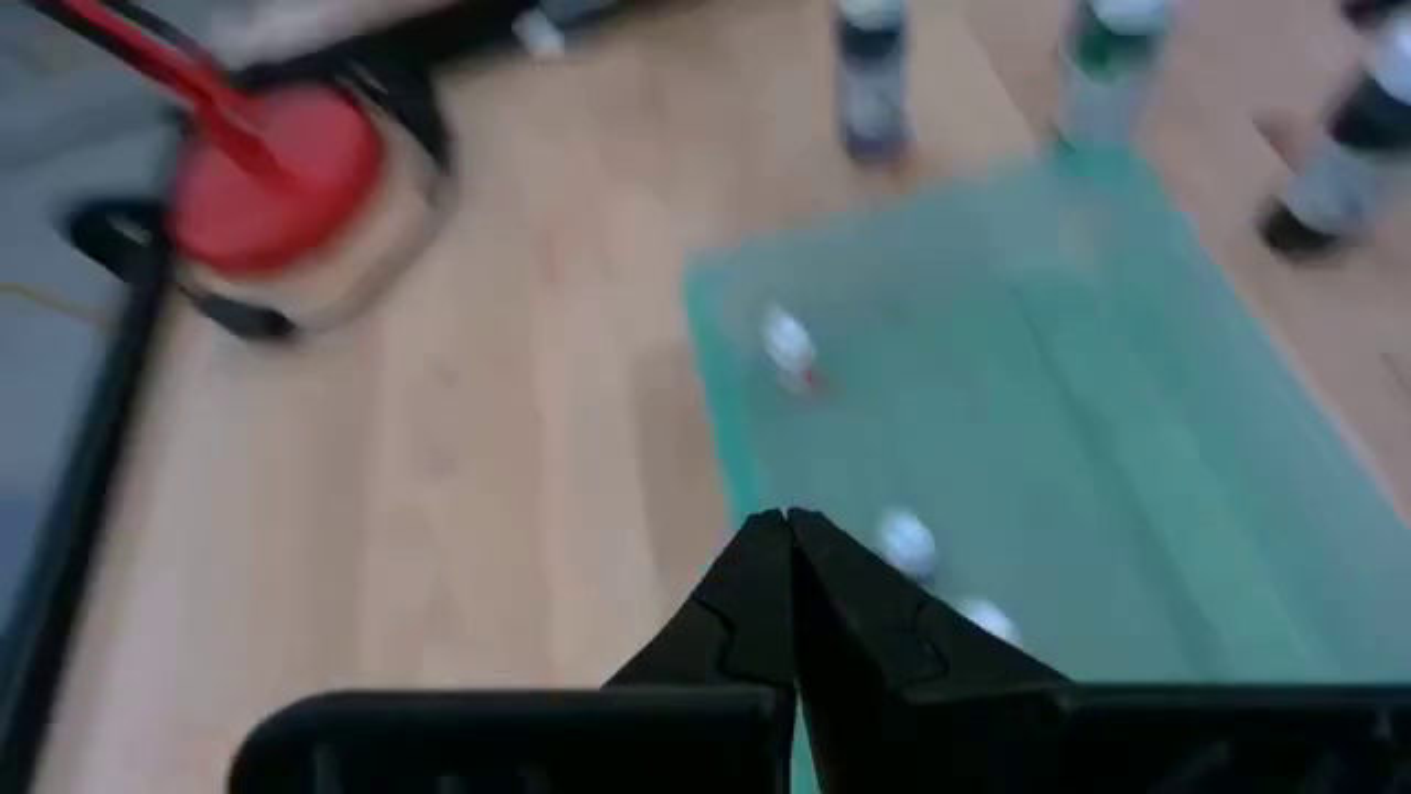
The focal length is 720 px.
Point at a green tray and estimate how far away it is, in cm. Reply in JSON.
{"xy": [1061, 404], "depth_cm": 29.8}
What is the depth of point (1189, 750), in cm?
3.6
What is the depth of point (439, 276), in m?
0.415
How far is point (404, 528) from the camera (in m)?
0.341
